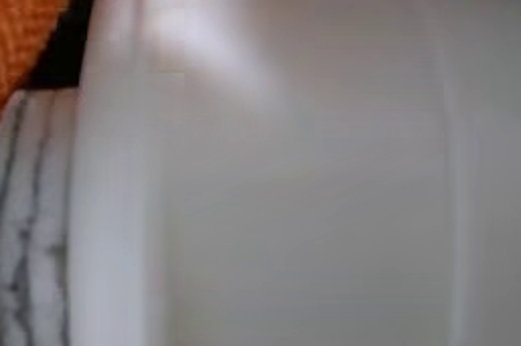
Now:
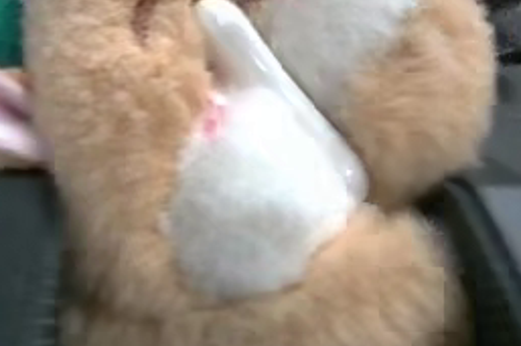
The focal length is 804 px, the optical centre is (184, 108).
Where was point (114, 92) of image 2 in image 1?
moved
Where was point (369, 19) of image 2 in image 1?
moved
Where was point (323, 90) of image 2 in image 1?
moved
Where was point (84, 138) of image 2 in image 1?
moved
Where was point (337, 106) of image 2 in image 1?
moved
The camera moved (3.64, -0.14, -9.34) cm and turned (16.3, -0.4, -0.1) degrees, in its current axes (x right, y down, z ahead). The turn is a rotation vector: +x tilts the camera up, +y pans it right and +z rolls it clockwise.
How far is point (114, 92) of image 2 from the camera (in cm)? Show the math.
In image 1: it moved, so can't triangulate
Depth by eye ≈ 7.6 cm
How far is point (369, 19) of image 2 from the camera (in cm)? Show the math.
In image 1: it moved, so can't triangulate
Depth by eye ≈ 8.4 cm
